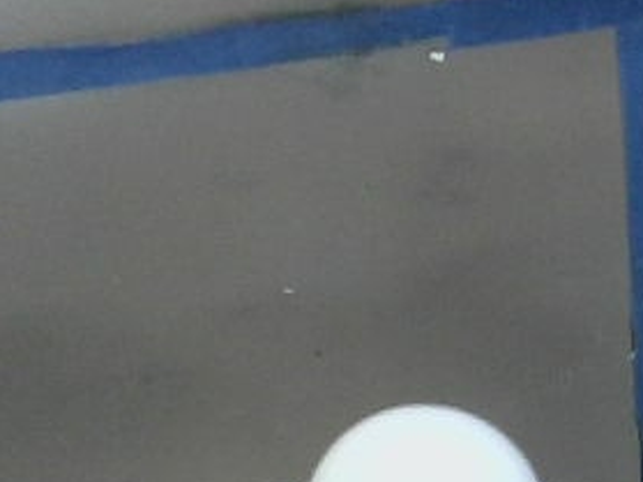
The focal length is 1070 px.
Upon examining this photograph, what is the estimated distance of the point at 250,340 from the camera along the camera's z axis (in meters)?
0.233

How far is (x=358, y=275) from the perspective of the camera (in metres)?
0.226

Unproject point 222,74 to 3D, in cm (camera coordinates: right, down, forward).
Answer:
(-2.0, -3.3, 21.3)

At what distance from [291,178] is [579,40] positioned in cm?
6.2

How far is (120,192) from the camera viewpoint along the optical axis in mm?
223

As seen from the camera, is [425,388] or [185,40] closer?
[185,40]

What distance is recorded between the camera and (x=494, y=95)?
0.690ft

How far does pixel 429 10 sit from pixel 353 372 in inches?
3.11

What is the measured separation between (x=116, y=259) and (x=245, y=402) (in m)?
0.043

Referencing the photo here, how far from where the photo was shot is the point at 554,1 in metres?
0.204

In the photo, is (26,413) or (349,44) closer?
(349,44)

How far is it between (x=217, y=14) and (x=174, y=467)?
10.4cm

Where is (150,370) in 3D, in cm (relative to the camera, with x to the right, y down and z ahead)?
(-3.8, 2.9, 23.7)

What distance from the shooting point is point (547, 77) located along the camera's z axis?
0.208 meters

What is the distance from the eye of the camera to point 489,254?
8.74 inches

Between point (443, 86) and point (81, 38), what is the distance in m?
0.072

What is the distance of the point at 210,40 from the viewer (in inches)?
8.30

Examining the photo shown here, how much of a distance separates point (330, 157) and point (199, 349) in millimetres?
53

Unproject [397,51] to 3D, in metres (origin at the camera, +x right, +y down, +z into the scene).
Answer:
(0.015, -0.036, 0.209)

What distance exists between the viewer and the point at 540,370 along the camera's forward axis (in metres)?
0.230

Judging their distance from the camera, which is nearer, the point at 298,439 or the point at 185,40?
the point at 185,40
